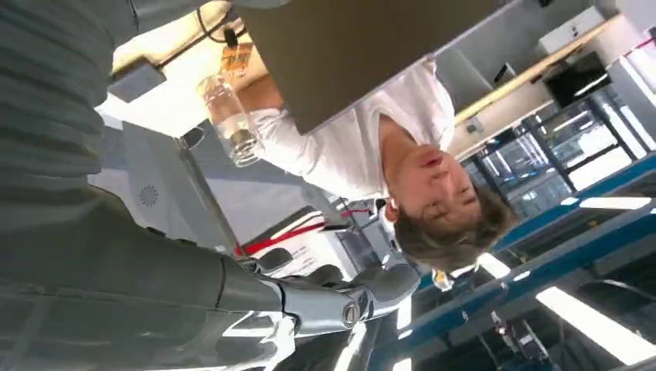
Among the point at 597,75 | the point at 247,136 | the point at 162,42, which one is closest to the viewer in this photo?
the point at 162,42

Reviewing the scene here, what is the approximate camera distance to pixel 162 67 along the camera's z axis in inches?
18.53

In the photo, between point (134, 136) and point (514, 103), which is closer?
point (134, 136)

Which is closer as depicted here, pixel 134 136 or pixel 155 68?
pixel 155 68

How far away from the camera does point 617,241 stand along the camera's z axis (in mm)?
3369

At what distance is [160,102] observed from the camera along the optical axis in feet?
1.779

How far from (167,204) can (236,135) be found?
1053mm

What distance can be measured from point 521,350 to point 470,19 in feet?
7.518

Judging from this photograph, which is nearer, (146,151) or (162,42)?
(162,42)

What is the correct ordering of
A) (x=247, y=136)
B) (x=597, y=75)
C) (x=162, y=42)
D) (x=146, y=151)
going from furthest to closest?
(x=597, y=75) → (x=146, y=151) → (x=247, y=136) → (x=162, y=42)

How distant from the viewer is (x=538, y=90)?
264.3 centimetres

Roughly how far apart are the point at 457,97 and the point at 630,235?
2470 mm

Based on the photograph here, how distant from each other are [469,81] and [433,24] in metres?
2.607

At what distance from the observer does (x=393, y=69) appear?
0.942 feet

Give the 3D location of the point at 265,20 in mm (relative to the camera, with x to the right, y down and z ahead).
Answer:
(-66, -176, 349)

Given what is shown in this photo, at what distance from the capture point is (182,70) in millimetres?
505

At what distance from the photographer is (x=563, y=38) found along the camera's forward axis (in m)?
2.202

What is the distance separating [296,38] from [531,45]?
2782 mm

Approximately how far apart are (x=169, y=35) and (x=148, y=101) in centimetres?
13.3

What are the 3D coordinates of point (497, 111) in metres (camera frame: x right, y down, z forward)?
(1.390, -0.630, 2.747)

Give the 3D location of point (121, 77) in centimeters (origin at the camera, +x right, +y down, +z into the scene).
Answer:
(-27.5, -14.7, 44.0)

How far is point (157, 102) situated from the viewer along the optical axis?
53.9 centimetres

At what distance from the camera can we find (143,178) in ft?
4.823
